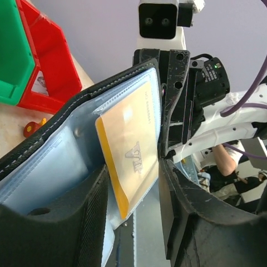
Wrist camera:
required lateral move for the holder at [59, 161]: Left.
